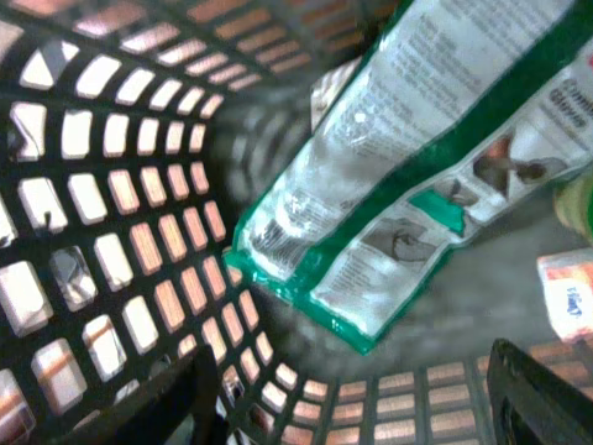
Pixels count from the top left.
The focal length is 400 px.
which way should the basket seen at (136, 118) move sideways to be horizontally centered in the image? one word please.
right

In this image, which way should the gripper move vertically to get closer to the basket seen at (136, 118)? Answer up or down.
up

